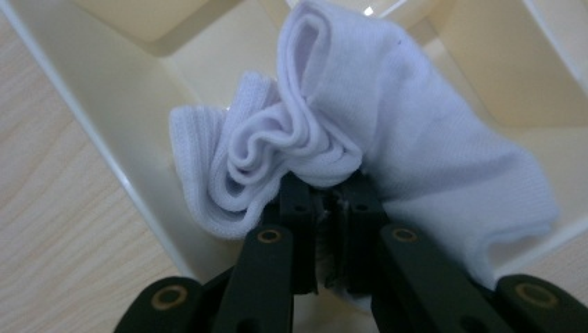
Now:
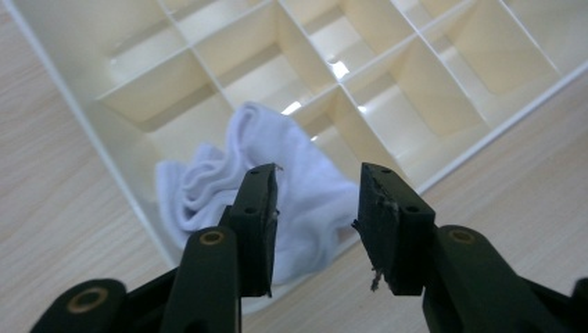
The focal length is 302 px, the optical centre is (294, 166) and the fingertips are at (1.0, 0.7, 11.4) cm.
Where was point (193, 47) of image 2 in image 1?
out of view
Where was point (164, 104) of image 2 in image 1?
[183, 13]
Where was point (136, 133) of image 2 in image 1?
[145, 60]
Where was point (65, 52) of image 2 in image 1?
out of view
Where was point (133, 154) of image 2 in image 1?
[143, 95]
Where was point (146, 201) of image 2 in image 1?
[158, 171]
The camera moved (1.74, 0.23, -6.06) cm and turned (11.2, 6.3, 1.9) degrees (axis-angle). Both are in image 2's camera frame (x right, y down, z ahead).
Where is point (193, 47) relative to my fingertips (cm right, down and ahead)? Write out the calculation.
In image 1: out of view, so can't triangulate
Depth ≈ 16.8 cm
Right of the camera = (x - centre x) × depth / focal length = (193 - 294) × 16.8 / 302 = -5.6 cm
Down from the camera = (y - centre y) × depth / focal length = (47 - 166) × 16.8 / 302 = -6.6 cm
Offset = (right, down, depth) - fingertips = (-5.6, -6.6, 16.8) - (1.0, 0.7, 11.4) = (-6.6, -7.3, 5.4) cm
Between the fingers? no
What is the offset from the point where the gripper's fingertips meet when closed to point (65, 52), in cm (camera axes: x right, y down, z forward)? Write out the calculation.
In image 1: out of view, so can't triangulate
Depth ≈ 15.7 cm
Right of the camera = (x - centre x) × depth / focal length = (65 - 294) × 15.7 / 302 = -11.9 cm
Down from the camera = (y - centre y) × depth / focal length = (52 - 166) × 15.7 / 302 = -5.9 cm
Offset = (right, down, depth) - fingertips = (-11.9, -5.9, 15.7) - (1.0, 0.7, 11.4) = (-12.9, -6.6, 4.3) cm
Between the fingers? no
